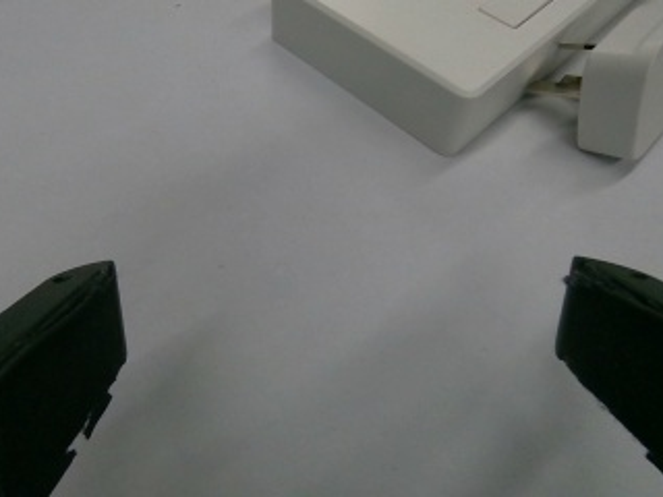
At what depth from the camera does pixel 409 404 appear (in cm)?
10.9

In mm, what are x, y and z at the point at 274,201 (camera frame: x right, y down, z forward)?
(-18, -14, 136)

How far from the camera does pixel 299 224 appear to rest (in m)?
0.13

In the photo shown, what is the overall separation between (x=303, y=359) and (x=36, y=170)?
0.347 ft

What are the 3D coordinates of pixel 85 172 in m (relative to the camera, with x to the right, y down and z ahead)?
(-0.079, -0.024, 0.138)

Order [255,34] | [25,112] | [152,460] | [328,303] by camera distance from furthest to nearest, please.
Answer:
[255,34] → [25,112] → [328,303] → [152,460]

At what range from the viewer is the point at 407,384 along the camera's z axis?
111 millimetres

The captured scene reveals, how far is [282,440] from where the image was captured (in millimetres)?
103

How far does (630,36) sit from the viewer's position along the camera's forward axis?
5.13 inches

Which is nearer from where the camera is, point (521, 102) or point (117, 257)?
point (117, 257)

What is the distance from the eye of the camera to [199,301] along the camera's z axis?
4.66 inches

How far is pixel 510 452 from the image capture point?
105mm

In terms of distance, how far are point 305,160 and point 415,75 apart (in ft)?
0.14

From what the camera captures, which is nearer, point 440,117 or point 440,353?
point 440,353

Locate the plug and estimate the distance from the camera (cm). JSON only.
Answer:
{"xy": [632, 88], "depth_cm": 12.7}

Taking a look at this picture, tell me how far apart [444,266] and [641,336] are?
0.06 metres

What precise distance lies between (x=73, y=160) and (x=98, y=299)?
0.09 meters

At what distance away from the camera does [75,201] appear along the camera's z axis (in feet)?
0.43
